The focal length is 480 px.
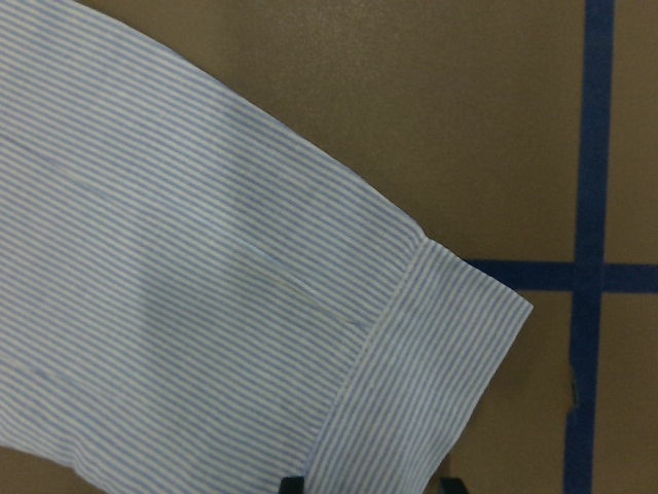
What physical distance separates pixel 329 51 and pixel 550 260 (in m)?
0.102

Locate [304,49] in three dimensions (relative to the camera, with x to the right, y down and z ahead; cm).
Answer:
(-0.9, -6.6, 16.0)

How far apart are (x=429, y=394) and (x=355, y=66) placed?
0.113m

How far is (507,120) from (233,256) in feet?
0.337

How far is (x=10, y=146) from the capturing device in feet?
0.527

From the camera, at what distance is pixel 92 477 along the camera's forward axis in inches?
6.09

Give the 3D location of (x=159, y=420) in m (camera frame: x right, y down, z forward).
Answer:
(-0.056, 0.057, 0.156)

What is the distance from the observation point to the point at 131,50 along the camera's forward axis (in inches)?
6.30

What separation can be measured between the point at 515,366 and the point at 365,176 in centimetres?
8.2

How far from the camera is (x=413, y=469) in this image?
156mm

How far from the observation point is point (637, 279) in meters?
0.160

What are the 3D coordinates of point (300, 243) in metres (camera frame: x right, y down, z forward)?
(-0.010, -0.001, 0.161)

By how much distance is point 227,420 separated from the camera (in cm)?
15.6

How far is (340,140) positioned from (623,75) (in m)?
0.098

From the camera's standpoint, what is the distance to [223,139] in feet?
0.526

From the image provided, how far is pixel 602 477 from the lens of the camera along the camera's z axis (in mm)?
162

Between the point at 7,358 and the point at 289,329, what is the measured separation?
0.096 meters

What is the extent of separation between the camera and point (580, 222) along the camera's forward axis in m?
0.160
